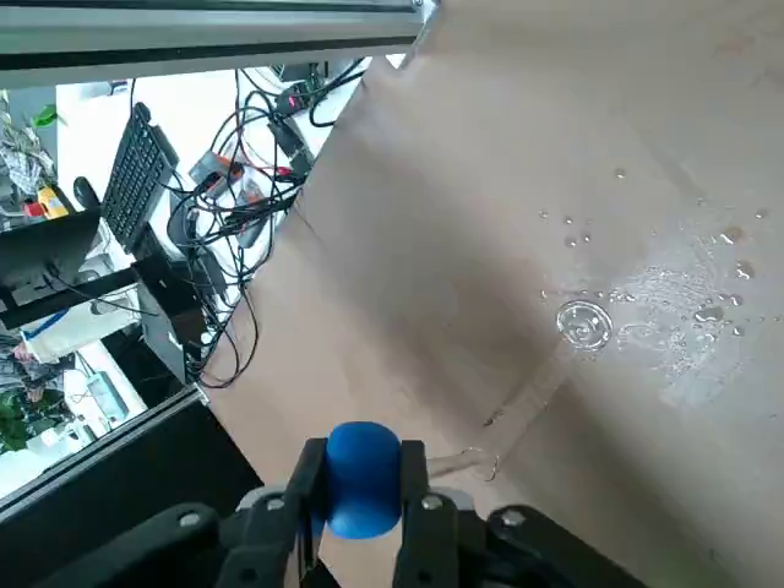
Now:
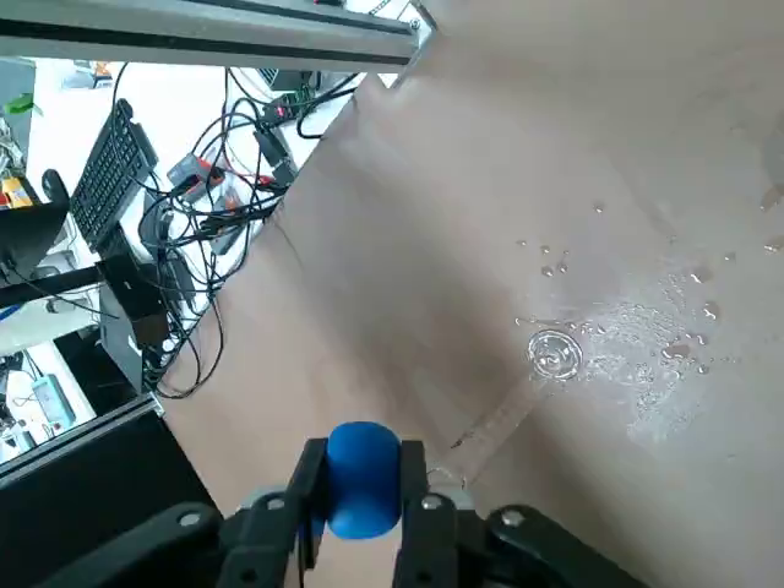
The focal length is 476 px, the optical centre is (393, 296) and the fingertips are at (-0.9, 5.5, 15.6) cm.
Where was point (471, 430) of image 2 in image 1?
[501, 408]
